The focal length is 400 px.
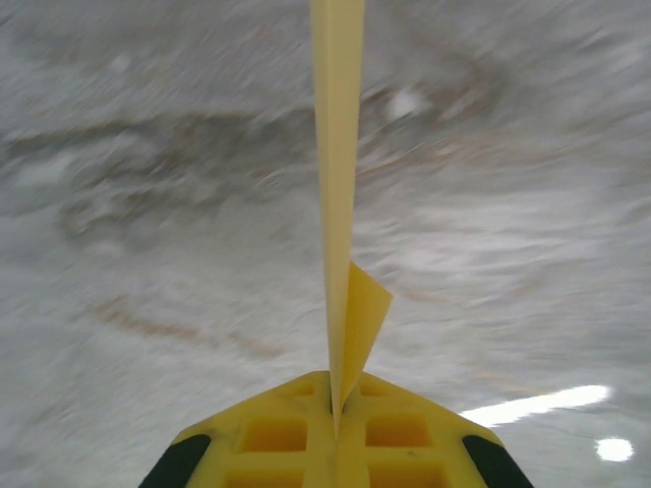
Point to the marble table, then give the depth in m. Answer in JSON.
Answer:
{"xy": [154, 255], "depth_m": 0.243}

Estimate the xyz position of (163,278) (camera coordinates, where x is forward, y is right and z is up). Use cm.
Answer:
(24.3, -10.2, -2.0)

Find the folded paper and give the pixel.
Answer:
(338, 153)

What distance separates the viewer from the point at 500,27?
233 millimetres

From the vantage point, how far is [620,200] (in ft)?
0.74

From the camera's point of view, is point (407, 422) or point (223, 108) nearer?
point (407, 422)

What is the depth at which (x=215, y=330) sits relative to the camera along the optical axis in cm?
23.9

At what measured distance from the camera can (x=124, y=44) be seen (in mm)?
249

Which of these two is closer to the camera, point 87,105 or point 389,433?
point 389,433

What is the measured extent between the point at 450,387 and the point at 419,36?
0.21 meters

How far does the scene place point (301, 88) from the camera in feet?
0.79

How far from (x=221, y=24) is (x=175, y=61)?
0.04 m

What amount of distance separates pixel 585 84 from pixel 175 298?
273mm

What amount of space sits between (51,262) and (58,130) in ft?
0.28

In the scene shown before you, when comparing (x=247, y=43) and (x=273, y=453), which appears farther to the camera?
(x=247, y=43)

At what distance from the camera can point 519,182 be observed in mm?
230

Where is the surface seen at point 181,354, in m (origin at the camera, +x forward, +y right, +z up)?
(0.240, -0.090, -0.066)

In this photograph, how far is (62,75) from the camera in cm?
25.1

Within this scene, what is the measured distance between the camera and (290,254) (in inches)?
9.36
